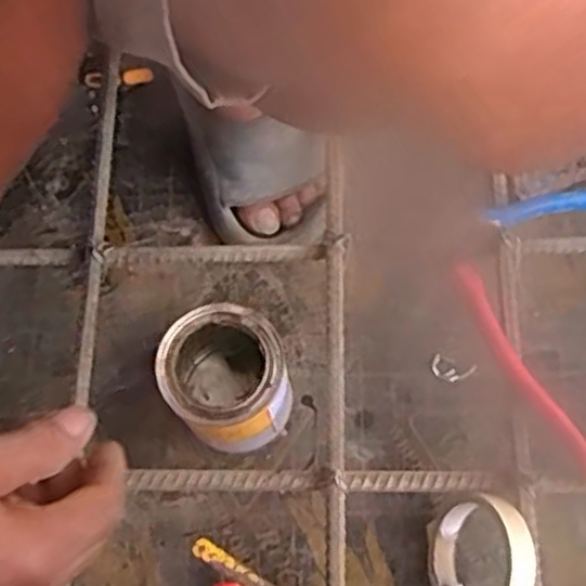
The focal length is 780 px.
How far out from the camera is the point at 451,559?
1.769 ft

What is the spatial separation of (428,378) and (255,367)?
0.447 ft

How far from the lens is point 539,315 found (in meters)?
0.617

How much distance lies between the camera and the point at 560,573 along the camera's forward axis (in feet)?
1.775

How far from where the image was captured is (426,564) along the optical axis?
0.551m

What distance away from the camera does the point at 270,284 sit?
0.638m

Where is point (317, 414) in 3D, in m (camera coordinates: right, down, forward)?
(0.019, 0.093, 0.595)

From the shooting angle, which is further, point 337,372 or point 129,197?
point 129,197

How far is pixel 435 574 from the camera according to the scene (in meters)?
0.531

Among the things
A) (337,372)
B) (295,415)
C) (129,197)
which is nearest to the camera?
(337,372)

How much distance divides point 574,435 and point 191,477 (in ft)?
0.849

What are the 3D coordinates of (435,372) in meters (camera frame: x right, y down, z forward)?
(0.111, 0.061, 0.600)

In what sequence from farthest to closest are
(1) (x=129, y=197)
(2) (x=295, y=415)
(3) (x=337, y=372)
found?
(1) (x=129, y=197), (2) (x=295, y=415), (3) (x=337, y=372)

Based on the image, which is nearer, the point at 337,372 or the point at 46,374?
the point at 337,372

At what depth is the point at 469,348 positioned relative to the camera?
0.600 m

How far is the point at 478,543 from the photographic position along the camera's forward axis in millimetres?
554

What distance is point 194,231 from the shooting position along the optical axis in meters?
0.658

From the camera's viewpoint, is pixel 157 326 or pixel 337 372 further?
pixel 157 326

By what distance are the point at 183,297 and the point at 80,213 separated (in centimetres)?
11.9

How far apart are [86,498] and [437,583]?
30.2cm

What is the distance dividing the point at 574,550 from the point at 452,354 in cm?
16.8

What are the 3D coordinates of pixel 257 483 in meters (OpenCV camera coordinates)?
(-0.024, 0.129, 0.521)

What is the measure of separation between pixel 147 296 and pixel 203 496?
0.173 m
